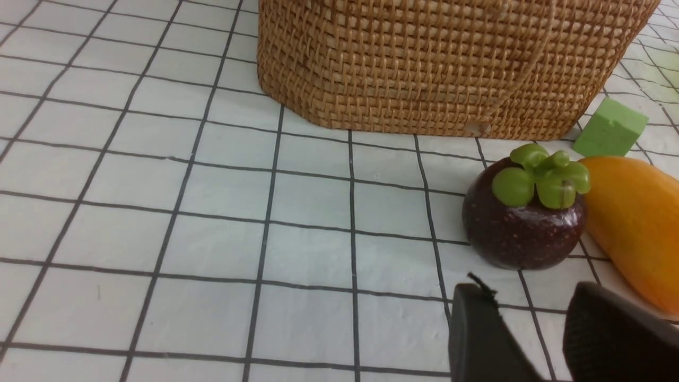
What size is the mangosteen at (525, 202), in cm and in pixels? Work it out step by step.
Actual span ≈ 6.9 cm
Edge pixels: (512, 268), (538, 145)
Apparent span = √((538 − 512)² + (268 − 145)²) = 126 px
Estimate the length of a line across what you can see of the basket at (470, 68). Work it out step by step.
Actual span ≈ 24.7 cm
Edge pixels: (257, 70), (612, 70)
Apparent span = 612 − 257 = 355 px
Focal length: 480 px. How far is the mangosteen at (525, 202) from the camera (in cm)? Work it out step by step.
Depth = focal length × actual span ÷ apparent span = 480 × 6.9 ÷ 126 = 26.3 cm
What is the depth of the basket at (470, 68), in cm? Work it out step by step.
Depth = focal length × actual span ÷ apparent span = 480 × 24.7 ÷ 355 = 33.4 cm
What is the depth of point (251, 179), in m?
0.288
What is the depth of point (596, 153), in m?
0.364
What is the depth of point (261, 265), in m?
0.248
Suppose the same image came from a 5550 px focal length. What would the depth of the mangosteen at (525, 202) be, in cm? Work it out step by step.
Depth = focal length × actual span ÷ apparent span = 5550 × 6.9 ÷ 126 = 303.9 cm
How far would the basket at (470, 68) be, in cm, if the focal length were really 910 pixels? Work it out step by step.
Depth = focal length × actual span ÷ apparent span = 910 × 24.7 ÷ 355 = 63.3 cm
